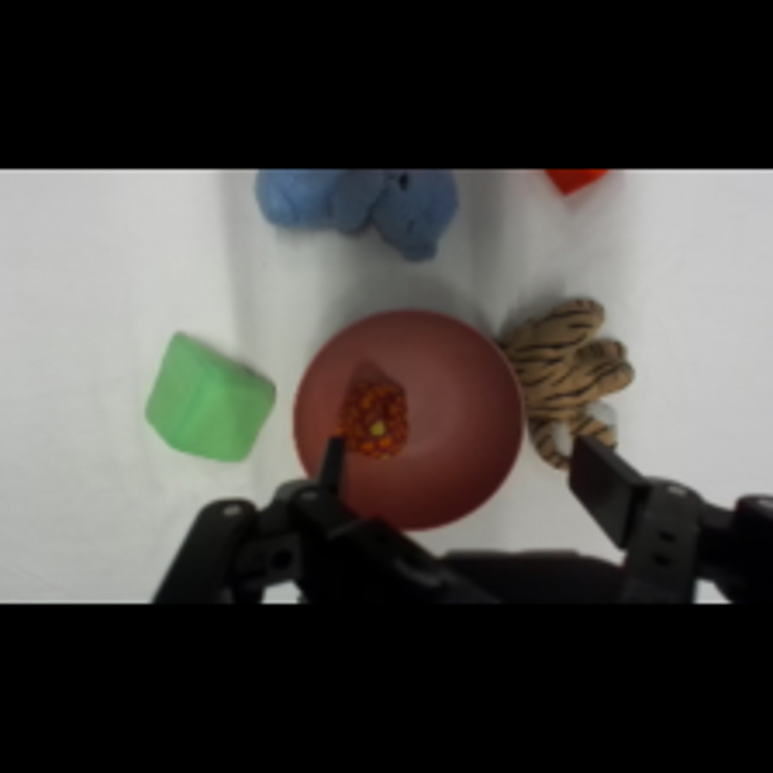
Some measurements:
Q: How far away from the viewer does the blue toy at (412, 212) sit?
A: I'd estimate 11.7 inches.
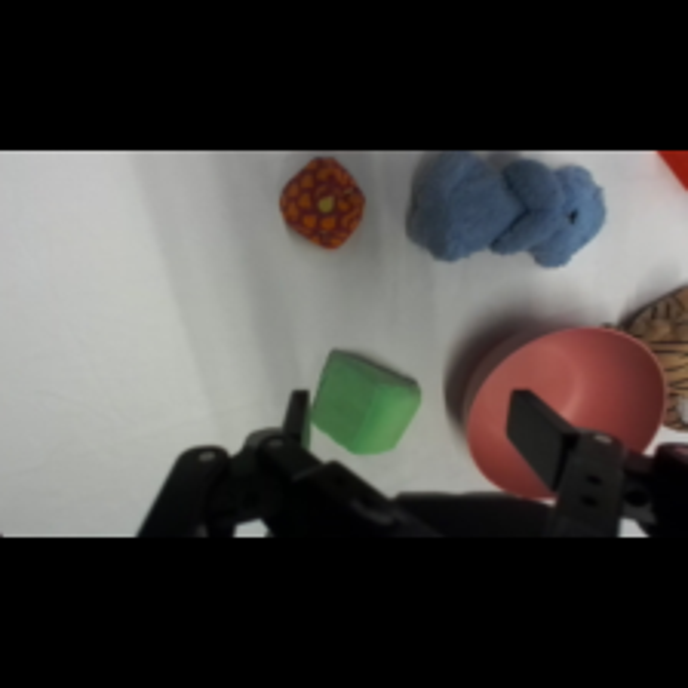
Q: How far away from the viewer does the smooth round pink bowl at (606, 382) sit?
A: I'd estimate 14.1 inches.
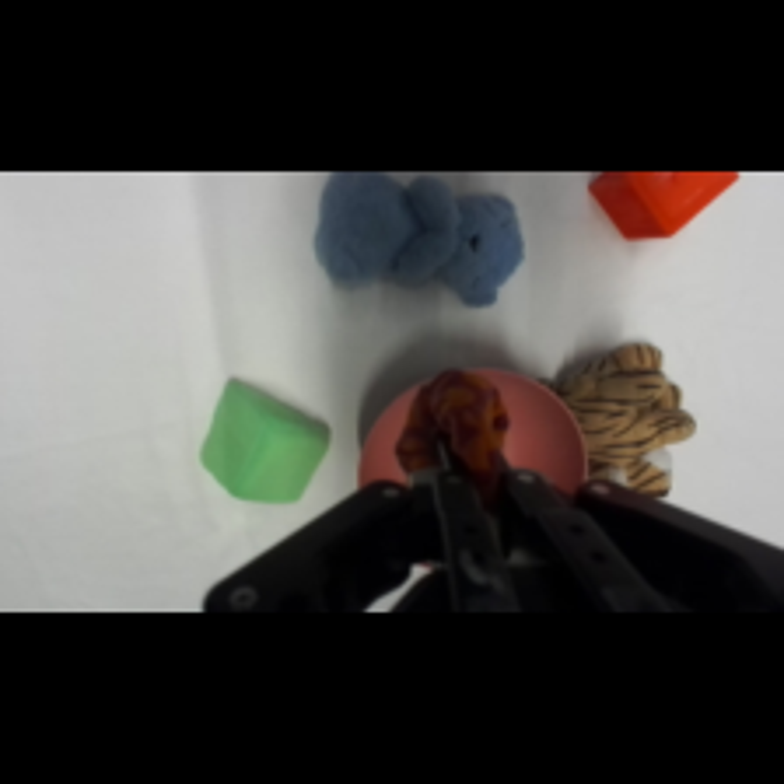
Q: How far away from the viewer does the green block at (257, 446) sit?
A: I'd estimate 13.0 inches.
